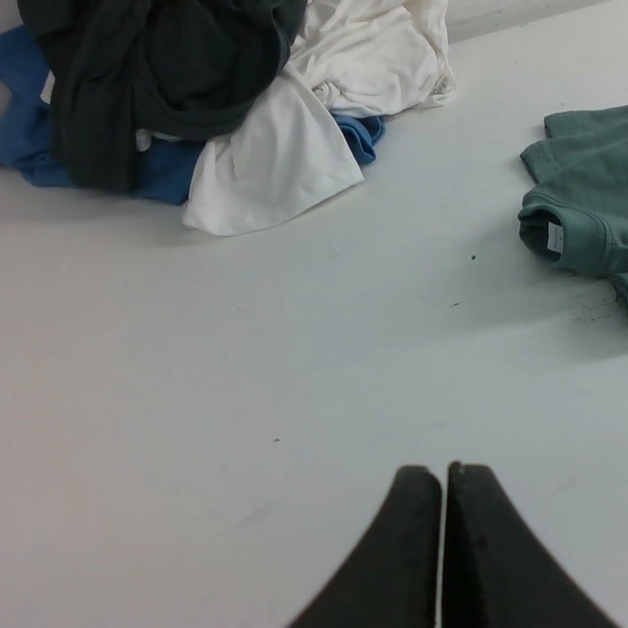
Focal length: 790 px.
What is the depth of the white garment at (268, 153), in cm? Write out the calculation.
Physical size ≈ 12.6 cm
Edges: (189, 196), (333, 118)
Apparent size = sqrt((333 - 189)^2 + (196 - 118)^2) = 164 px
Depth = focal length * physical size / apparent size = 790 * 12.6 / 164 = 60.7 cm
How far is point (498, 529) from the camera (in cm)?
9.4
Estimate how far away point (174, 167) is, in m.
0.65
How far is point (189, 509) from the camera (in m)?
0.43
